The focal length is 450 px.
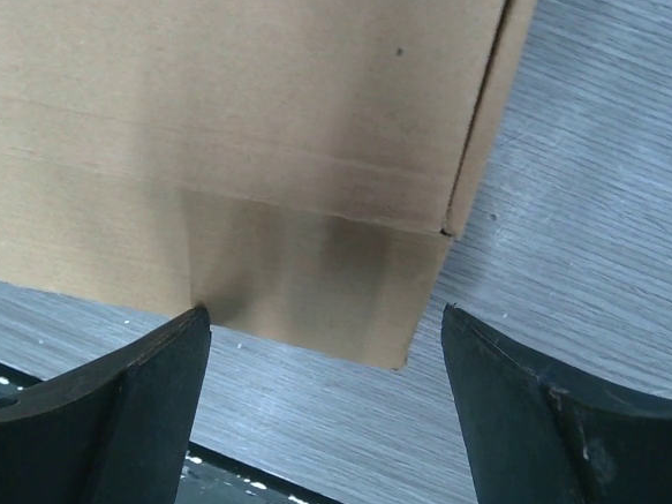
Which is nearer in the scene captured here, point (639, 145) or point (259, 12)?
point (259, 12)

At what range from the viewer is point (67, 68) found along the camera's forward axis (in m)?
0.112

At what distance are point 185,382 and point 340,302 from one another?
0.050 m

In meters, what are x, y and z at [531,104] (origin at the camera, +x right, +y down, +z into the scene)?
(0.065, -0.049, 0.152)

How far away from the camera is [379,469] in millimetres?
222

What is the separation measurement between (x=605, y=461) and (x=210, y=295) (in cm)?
11.4

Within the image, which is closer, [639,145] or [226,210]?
[226,210]

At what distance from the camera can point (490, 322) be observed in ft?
0.604

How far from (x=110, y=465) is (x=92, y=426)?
0.036 feet

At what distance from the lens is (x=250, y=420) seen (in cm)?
22.2

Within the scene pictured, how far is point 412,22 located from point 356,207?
1.79 inches

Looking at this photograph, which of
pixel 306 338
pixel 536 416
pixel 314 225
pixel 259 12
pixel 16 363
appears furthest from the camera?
pixel 16 363

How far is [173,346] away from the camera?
115 millimetres

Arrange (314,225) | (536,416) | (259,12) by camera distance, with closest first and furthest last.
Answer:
(536,416) → (259,12) → (314,225)

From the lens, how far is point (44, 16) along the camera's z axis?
108 millimetres

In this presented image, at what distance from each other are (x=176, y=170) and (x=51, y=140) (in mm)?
35

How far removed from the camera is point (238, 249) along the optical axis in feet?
0.436

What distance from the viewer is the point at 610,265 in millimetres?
168

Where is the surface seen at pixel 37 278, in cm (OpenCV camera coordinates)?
(-9.9, 0.9, 14.7)

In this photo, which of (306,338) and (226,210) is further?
(306,338)

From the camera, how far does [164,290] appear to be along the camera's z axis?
145 mm

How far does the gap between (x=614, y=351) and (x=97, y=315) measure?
0.227m

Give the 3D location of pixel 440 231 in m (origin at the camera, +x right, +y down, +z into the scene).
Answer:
(0.028, -0.006, 0.123)
